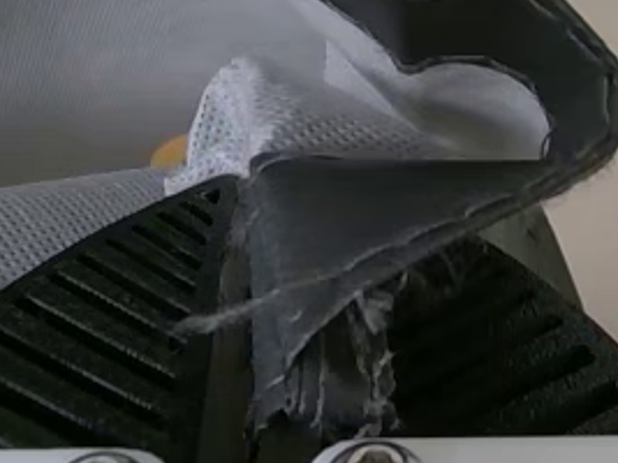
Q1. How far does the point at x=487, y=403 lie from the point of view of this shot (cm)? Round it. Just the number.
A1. 8

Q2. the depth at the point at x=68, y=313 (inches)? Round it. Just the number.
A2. 4

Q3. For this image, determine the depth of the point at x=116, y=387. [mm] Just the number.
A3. 86

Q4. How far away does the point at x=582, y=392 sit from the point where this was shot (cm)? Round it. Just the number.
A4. 9

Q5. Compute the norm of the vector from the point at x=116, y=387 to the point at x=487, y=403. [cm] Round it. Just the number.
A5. 3

